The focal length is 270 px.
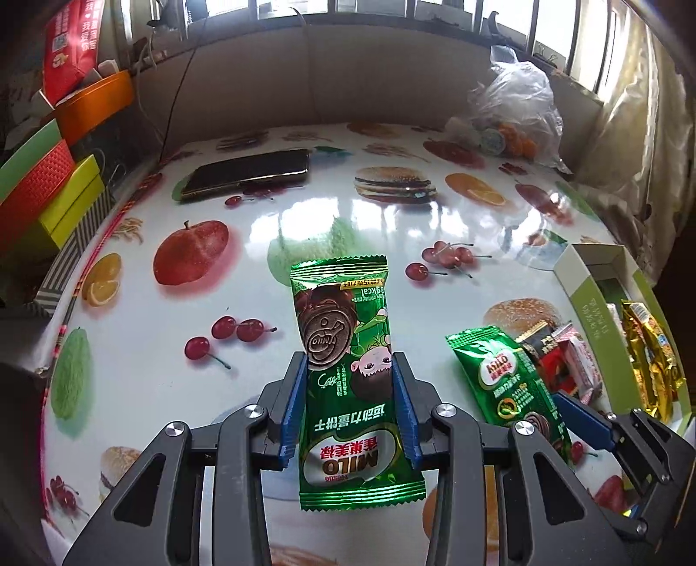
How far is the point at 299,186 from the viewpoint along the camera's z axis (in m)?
0.27

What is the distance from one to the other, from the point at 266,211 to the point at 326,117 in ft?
0.98

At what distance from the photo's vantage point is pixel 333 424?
0.342ft

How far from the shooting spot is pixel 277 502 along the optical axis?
0.363ft

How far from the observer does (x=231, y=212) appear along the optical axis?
249mm

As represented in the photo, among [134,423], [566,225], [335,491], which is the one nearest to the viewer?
[335,491]

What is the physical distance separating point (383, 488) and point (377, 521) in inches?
1.82

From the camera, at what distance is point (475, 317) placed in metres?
0.18

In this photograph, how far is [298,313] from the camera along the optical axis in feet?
0.43

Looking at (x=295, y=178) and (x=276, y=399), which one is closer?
(x=276, y=399)

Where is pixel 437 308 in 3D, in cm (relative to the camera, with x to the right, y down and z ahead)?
(6.6, 1.1, 18.6)

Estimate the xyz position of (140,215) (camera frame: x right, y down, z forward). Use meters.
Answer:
(-0.265, -0.099, 0.258)

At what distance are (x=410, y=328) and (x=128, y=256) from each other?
11.33 inches

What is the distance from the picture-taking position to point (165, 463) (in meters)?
0.05

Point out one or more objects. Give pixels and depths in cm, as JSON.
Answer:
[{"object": "glossy tablecloth", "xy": [174, 348], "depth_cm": 16.2}, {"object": "phone", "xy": [248, 173], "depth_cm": 28.2}, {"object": "green biscuit packet", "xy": [348, 375], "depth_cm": 11.4}, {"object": "plastic bag", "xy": [518, 108], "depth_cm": 28.5}]

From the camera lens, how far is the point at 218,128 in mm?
389

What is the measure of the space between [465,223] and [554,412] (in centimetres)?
19.3

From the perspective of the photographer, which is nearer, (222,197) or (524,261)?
(524,261)
